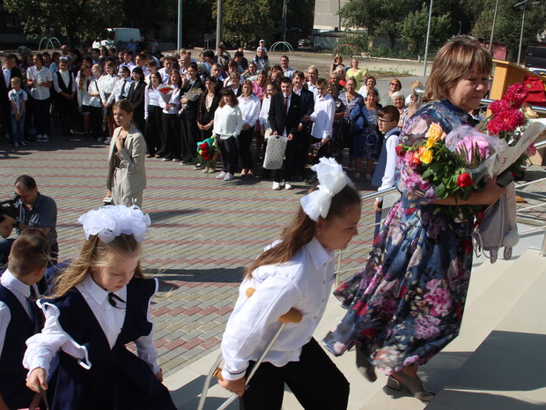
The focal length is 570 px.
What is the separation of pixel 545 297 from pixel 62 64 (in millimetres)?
12239

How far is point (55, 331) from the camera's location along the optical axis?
2.45m

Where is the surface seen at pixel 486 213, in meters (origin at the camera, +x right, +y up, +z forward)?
(1.22, -0.05, 3.25)

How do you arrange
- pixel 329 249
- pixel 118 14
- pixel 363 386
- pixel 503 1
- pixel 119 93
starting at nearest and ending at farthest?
pixel 329 249 < pixel 363 386 < pixel 119 93 < pixel 118 14 < pixel 503 1

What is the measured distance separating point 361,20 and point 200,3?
15839 millimetres

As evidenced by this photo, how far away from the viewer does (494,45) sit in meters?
51.6

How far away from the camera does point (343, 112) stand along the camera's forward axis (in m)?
10.8

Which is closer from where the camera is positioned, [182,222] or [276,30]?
[182,222]

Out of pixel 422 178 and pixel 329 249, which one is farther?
pixel 422 178

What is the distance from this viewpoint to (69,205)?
887cm

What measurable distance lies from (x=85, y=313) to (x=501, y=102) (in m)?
2.32

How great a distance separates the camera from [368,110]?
10.8 meters

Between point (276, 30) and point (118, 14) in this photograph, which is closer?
point (118, 14)

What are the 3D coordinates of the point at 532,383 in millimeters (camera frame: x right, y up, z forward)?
(1562, -1072, 3415)

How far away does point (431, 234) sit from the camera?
120 inches

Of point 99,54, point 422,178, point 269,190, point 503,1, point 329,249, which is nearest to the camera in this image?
point 329,249

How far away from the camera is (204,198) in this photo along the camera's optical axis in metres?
9.46

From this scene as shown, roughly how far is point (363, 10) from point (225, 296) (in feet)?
178

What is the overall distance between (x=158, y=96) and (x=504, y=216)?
959 centimetres

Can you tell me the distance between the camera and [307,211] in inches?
92.5

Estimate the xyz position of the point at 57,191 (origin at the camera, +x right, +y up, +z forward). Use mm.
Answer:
(-3576, 219, 9555)

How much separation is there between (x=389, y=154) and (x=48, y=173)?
7.49 meters

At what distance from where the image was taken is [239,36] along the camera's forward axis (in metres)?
48.1
